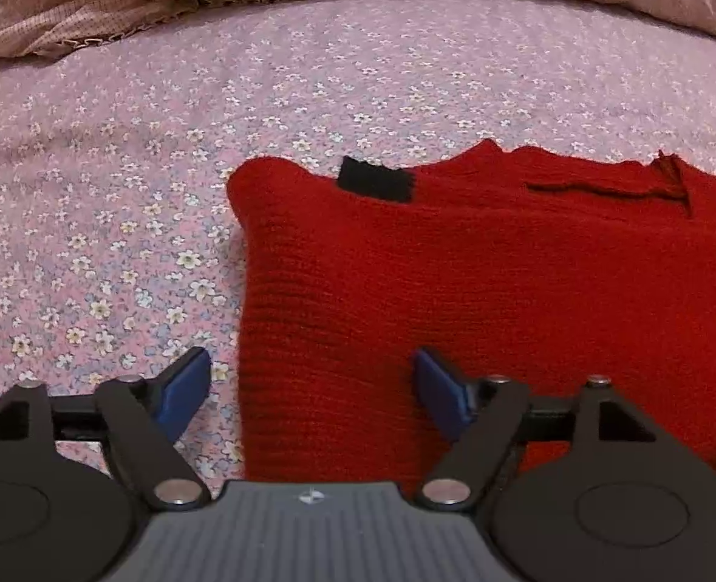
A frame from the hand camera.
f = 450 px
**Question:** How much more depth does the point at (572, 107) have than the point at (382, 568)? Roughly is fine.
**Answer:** 26 centimetres.

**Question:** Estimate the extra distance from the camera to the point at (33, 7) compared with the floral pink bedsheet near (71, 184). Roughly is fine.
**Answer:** 10 centimetres.

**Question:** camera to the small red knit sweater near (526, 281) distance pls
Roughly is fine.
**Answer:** 17 centimetres.

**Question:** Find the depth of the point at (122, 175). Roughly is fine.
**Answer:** 25 centimetres.

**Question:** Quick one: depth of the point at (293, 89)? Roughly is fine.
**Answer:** 31 centimetres.

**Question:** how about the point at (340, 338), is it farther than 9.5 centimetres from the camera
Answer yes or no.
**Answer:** Yes.

